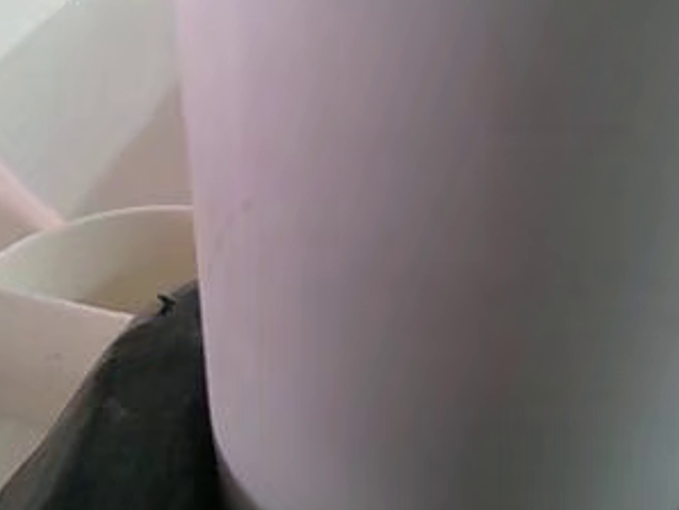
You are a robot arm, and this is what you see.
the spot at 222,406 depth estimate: 0.063m.
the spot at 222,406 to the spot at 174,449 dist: 0.004m.
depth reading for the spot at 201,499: 0.063m.
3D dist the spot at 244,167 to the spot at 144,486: 0.022m.
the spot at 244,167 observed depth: 0.054m.
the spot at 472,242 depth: 0.051m.
